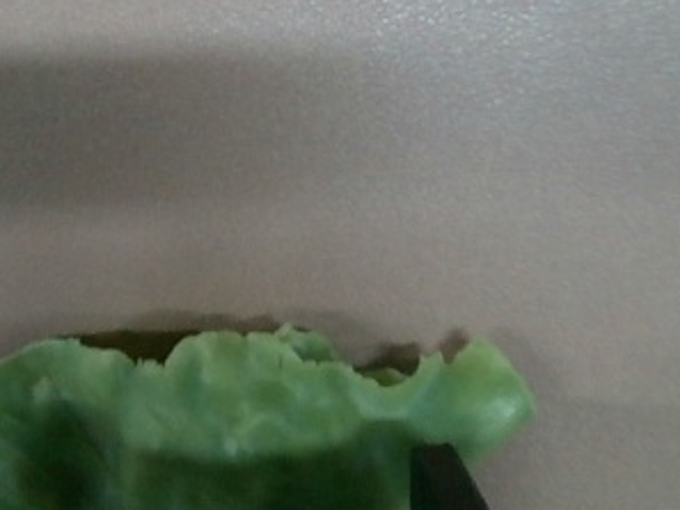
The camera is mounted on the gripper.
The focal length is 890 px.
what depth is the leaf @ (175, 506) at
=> The z-distance from the camera to the leaf @ (175, 506) is 14.7 centimeters.
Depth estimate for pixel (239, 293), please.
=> Pixel (239, 293) sits 16.5 centimeters from the camera.
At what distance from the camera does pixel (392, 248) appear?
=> The camera is separated from pixel (392, 248) by 16.6 centimeters.
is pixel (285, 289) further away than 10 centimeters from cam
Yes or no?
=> yes
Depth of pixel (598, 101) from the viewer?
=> From the lens, pixel (598, 101) is about 16.3 centimeters away.
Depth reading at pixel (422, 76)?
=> Seen from the camera, pixel (422, 76) lies at a depth of 15.9 centimeters.
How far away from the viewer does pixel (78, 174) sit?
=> By my estimate, pixel (78, 174) is 15.7 centimeters from the camera.
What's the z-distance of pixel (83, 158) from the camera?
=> Pixel (83, 158) sits 15.7 centimeters from the camera.
